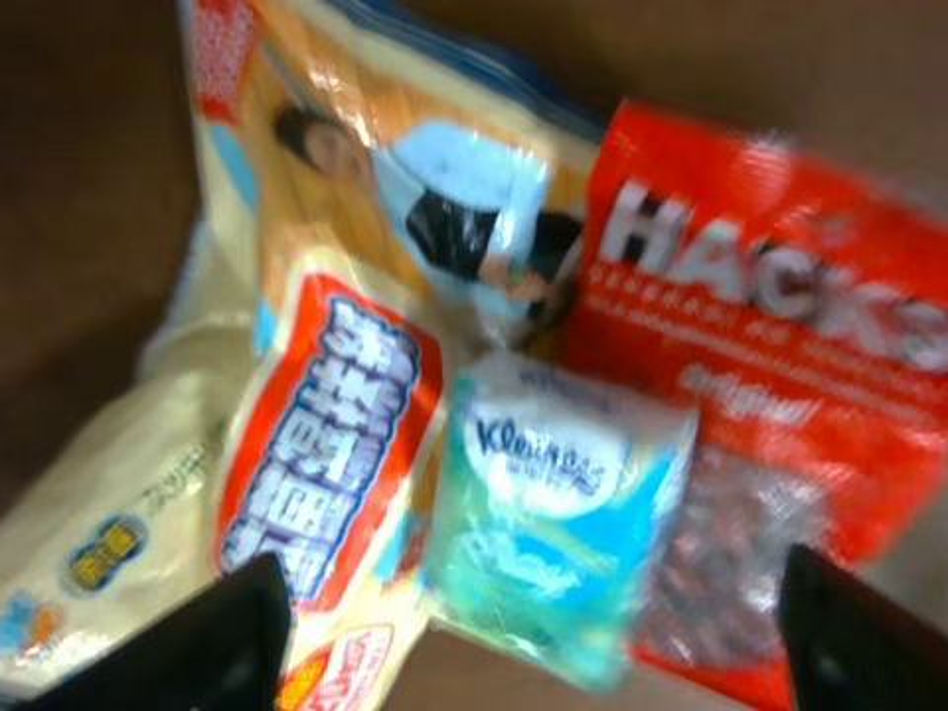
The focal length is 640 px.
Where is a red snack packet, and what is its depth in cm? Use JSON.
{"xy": [789, 305], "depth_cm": 15.1}
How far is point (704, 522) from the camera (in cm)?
16.7
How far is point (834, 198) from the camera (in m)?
0.143
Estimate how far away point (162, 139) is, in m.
0.187
